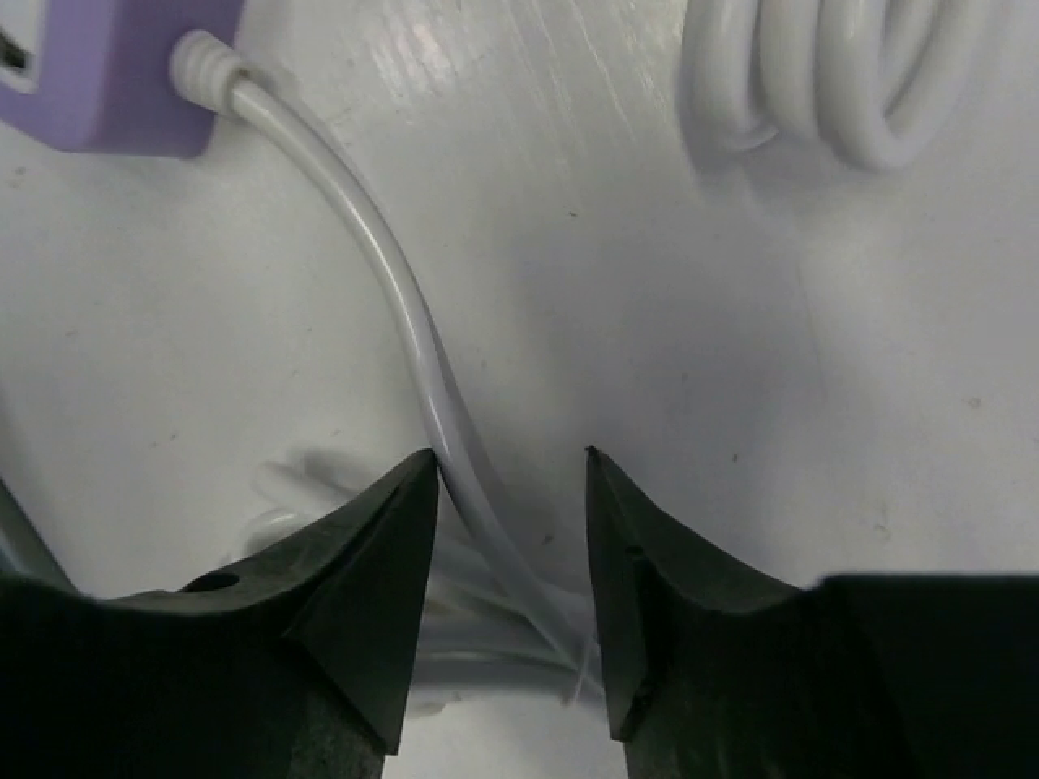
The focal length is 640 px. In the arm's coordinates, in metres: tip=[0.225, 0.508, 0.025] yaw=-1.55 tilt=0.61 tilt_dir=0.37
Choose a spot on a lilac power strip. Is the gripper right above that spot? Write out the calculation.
Lilac power strip: pixel (73, 67)
Going straight down, the gripper lands at: (518, 452)
Offset right in the picture: about -0.077 m
Offset up in the picture: about 0.084 m
Picture right, in the arm's axes = (cos(yaw), sin(yaw)) = (cos(-1.55), sin(-1.55)) = (0.021, -1.000)
Picture up, in the arm's axes = (-sin(yaw), cos(yaw)) = (1.000, 0.021)
Move = offset right * picture right + offset up * picture up = -0.077 * (0.021, -1.000) + 0.084 * (1.000, 0.021) = (0.082, 0.079) m
Target = tip + move = (0.225, 0.508) + (0.082, 0.079) = (0.307, 0.587) m
Distance to move = sqrt(0.082^2 + 0.079^2) = 0.114 m
Lined up (within 0.02 m)? 0.114 >= 0.02, so no
